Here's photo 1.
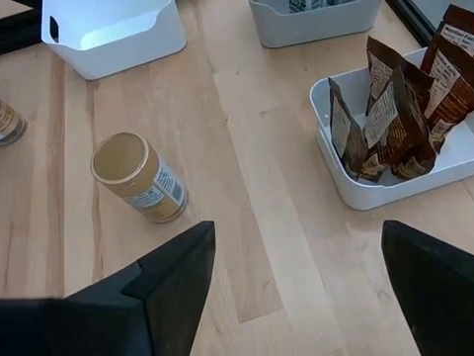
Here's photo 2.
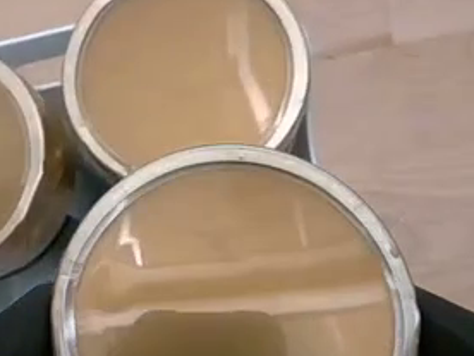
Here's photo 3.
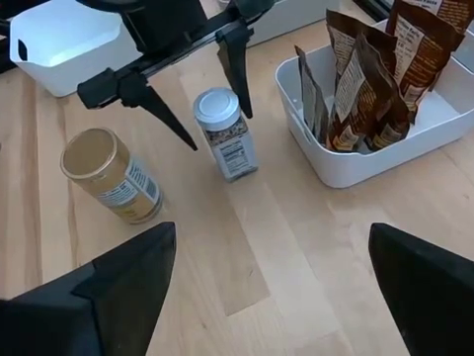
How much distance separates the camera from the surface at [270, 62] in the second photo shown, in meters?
Estimated at 0.134 m.

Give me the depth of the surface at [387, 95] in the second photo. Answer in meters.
Estimated at 0.252 m.

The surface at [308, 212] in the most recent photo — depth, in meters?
I'd estimate 0.342 m.

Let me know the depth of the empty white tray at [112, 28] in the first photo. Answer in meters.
Estimated at 0.586 m.

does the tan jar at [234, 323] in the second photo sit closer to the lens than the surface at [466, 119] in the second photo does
Yes.

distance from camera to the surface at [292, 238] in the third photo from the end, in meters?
0.351 m from the camera.

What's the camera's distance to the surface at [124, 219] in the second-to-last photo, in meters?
I'd estimate 0.085 m.

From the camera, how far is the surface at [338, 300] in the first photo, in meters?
Somewhere near 0.312 m.

